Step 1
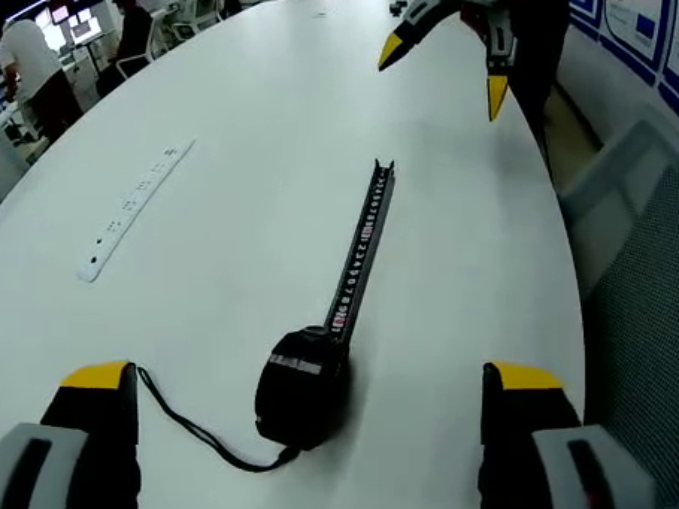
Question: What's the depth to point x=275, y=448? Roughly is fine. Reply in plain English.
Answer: Its depth is about 216 mm.

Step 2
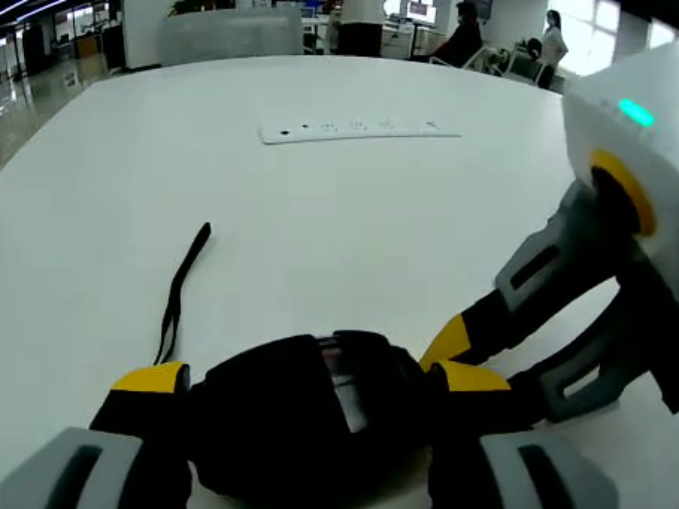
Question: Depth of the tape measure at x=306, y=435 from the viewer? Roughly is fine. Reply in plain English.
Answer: Maybe 68 mm.

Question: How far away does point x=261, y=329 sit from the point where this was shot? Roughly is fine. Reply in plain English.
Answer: Roughly 178 mm.

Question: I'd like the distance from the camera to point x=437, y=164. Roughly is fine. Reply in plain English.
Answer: Around 349 mm.

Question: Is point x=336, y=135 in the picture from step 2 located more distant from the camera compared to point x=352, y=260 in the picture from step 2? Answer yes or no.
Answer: yes

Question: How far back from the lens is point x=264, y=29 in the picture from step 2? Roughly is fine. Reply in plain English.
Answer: Looks like 764 mm.

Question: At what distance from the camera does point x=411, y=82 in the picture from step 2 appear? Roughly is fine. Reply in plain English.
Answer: Estimated at 659 mm.

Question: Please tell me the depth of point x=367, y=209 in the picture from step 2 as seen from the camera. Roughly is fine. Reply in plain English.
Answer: Around 271 mm.

